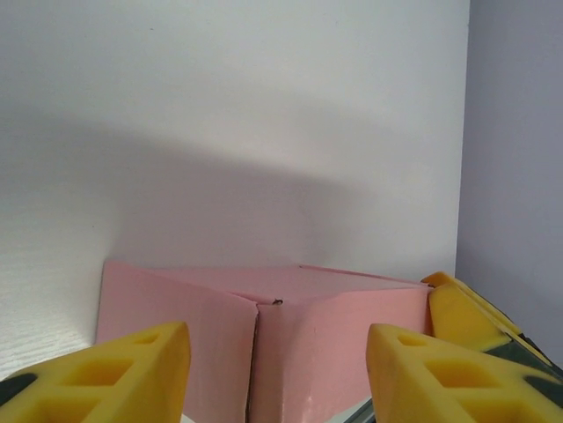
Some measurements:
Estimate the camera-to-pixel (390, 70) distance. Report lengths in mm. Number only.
368

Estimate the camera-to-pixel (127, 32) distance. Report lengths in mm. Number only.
161

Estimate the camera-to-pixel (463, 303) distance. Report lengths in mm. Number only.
182

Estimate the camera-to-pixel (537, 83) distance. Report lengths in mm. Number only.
577

